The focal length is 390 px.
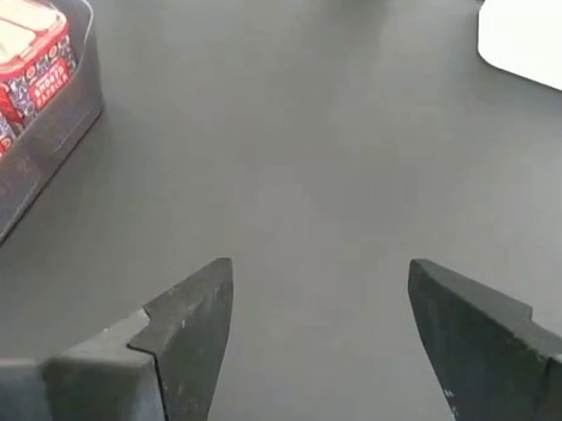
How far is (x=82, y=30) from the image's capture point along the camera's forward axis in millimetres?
269

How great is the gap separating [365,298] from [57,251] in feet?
0.71

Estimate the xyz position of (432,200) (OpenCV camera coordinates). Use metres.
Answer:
(0.134, -0.009, 0.345)

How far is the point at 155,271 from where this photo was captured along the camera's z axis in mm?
270

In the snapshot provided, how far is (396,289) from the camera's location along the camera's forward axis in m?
0.30

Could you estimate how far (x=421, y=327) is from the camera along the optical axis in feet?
0.32

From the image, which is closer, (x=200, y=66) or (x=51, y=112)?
(x=51, y=112)

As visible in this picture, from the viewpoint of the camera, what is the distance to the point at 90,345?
0.211 feet

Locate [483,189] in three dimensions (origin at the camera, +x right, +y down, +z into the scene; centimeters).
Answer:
(18.8, -2.0, 36.2)

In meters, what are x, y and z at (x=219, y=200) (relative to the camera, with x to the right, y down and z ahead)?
(-0.048, -0.008, 0.306)

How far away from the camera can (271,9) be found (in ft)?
1.44

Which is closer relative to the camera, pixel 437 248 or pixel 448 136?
pixel 437 248

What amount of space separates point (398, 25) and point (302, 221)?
30.8 cm

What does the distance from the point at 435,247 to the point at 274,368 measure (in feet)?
0.54

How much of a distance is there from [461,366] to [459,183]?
1.035 ft

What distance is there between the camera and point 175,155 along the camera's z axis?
31.9cm

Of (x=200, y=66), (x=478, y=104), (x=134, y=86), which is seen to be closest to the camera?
(x=134, y=86)

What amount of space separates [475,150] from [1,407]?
0.42 m

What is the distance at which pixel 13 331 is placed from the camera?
0.774ft

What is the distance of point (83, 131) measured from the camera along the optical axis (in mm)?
308

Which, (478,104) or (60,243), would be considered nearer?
(60,243)

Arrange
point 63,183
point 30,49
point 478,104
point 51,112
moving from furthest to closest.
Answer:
1. point 478,104
2. point 63,183
3. point 51,112
4. point 30,49

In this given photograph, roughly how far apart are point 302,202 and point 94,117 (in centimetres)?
18.2
